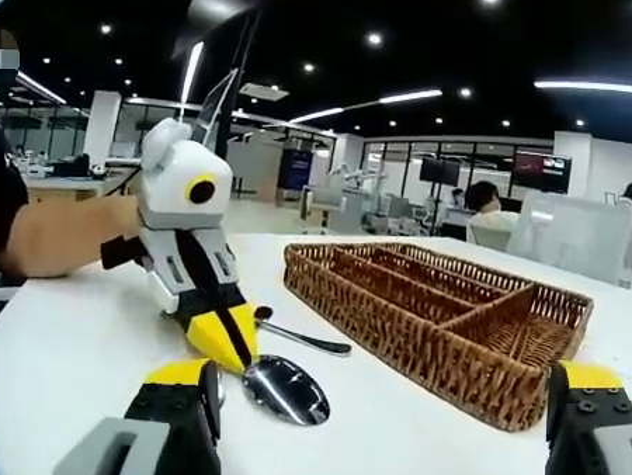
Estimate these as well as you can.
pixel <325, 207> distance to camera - 4.61 metres
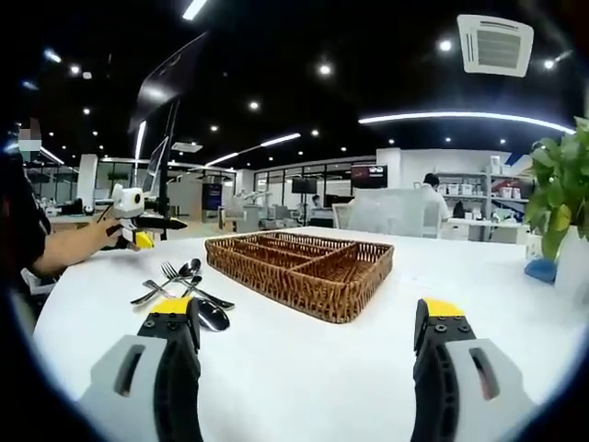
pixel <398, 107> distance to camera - 2.92 metres
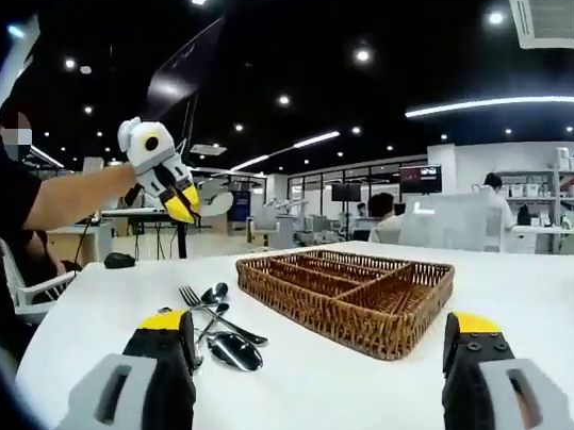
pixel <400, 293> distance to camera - 0.34 metres
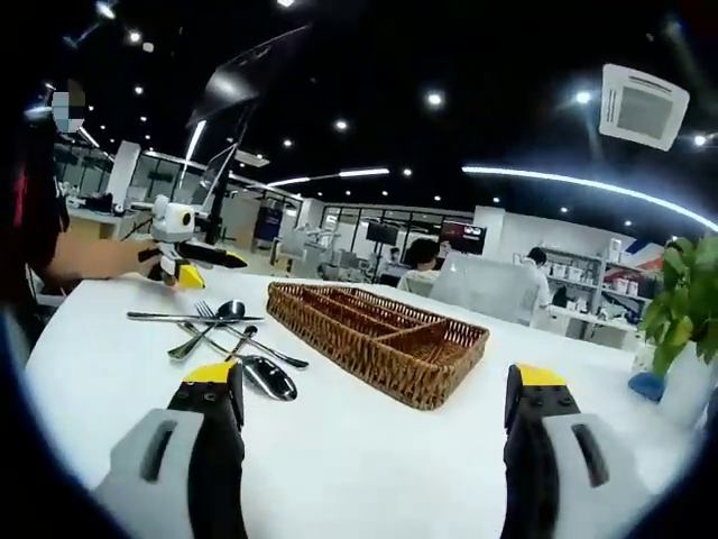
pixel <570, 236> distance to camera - 3.69 metres
